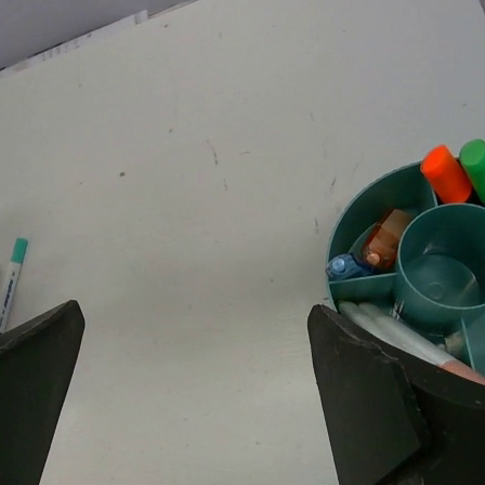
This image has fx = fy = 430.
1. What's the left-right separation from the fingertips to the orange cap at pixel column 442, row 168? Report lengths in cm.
14.4 cm to the right.
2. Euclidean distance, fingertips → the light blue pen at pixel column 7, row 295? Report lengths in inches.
16.0 in.
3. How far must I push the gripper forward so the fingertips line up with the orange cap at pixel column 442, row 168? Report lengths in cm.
12.6 cm.
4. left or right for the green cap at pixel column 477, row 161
Right.
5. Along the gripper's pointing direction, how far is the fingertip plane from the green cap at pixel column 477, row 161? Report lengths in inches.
4.8 in.
